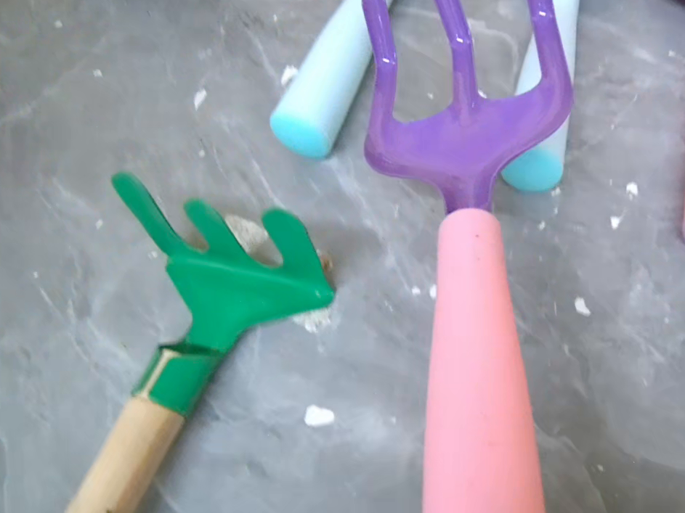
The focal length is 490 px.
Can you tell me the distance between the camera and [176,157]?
0.841ft

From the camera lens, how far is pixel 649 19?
22.1 cm

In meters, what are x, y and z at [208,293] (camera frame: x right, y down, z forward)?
(-0.044, 0.013, 0.195)

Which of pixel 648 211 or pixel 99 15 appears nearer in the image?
pixel 648 211

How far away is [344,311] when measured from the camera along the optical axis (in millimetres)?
193

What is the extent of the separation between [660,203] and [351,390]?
140mm

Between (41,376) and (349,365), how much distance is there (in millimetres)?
117

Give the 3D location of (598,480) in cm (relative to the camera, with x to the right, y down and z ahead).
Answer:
(8.1, 6.7, 13.7)

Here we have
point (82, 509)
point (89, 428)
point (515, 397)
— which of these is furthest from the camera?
point (89, 428)

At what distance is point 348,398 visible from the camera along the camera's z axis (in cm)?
17.6

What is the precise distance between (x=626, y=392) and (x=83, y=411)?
0.638 feet

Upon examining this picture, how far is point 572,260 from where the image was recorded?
0.175 meters

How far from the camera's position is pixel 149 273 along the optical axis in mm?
228

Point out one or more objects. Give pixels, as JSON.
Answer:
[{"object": "hand rake", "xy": [477, 400]}]

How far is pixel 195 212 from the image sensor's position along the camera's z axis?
0.617ft

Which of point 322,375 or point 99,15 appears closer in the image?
point 322,375

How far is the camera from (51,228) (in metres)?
0.254

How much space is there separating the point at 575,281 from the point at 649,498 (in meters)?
0.076
